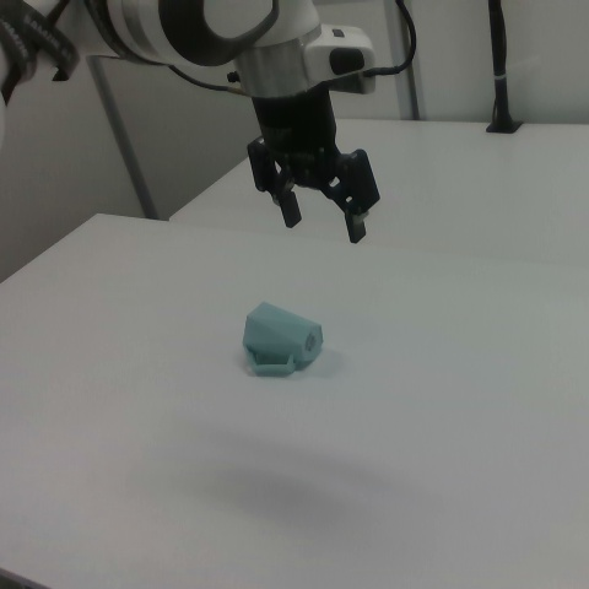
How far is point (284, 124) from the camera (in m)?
0.71
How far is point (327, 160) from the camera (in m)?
0.74
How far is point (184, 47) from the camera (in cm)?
57.7
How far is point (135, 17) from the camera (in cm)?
57.8
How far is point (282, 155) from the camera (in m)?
0.77
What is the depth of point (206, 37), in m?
0.57
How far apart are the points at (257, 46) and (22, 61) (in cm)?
19.2
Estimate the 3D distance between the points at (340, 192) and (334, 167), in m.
0.03
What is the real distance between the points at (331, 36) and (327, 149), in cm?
10.5
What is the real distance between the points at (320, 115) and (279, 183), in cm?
10.5
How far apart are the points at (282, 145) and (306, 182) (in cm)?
6.1
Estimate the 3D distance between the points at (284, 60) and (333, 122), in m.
0.09
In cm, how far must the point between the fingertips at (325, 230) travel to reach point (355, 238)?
5.0
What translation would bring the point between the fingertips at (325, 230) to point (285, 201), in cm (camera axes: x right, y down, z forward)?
-4.5, -3.1, 0.0
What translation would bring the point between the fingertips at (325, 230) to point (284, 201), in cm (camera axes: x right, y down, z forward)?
-4.6, -3.1, -0.2
